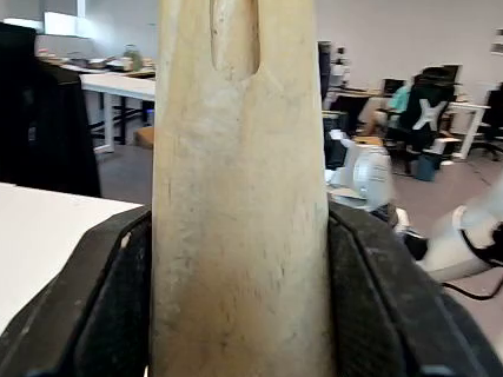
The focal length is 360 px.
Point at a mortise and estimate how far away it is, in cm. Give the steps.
Pixel: (235, 22)
Edges: (211, 16), (257, 15)
Span in the image = √((257 − 211)² + (16 − 15)²) = 46 px
True span ≈ 1.1 cm
Depth = focal length × true span / span in the image = 360 × 1.1 / 46 = 8.6 cm
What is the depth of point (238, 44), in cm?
8.5
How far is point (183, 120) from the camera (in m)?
0.081
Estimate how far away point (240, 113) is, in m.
0.081
